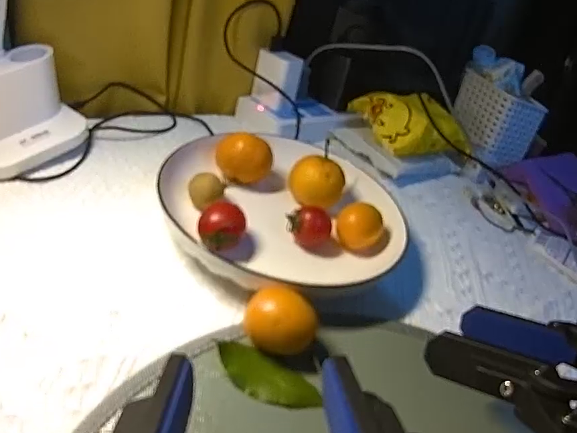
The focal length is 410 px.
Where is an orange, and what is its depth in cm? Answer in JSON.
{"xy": [278, 318], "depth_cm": 19.5}
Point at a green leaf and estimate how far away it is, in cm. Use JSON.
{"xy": [263, 379], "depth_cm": 19.6}
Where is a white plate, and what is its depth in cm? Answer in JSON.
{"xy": [266, 255], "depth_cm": 26.4}
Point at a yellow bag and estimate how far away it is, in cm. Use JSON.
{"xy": [400, 122], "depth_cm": 38.2}
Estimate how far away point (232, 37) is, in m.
0.359
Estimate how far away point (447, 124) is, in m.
0.401
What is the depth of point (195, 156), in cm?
30.1
